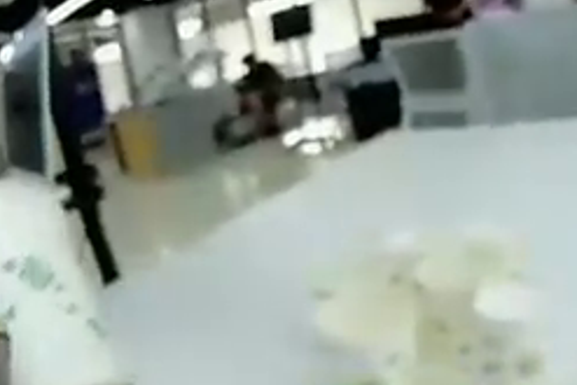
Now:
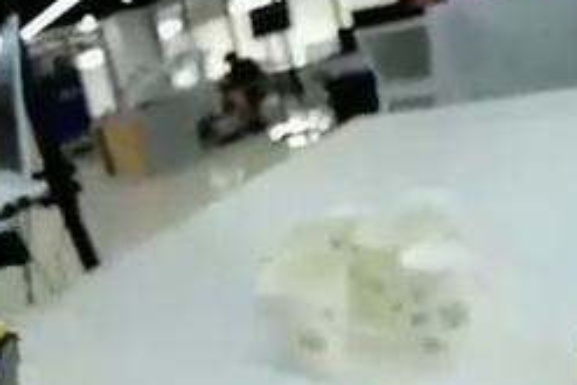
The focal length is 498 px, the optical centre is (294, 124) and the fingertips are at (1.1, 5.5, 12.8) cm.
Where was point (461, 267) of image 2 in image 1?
[541, 315]
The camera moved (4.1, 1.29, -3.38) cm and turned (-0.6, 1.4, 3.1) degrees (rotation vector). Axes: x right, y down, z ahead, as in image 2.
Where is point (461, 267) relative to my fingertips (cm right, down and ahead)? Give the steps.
Same point in image 1: (541, 315)
Lens distortion: too large to triangulate
Estimated depth: about 30.3 cm
Right of the camera: about 10.9 cm
Down from the camera: about 9.3 cm
From the fingertips = (right, down, depth) - fingertips = (10.9, 9.3, 30.3) - (1.1, 5.5, 12.8) = (9.8, 3.8, 17.5) cm
Between the fingers? no
